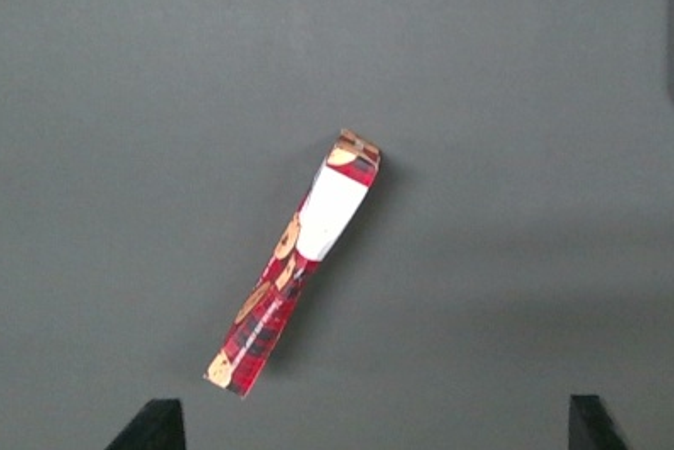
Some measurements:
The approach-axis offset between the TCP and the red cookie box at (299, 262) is 14.2 inches.
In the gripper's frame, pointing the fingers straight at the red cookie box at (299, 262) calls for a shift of 3.3 inches left and 2.6 inches down.
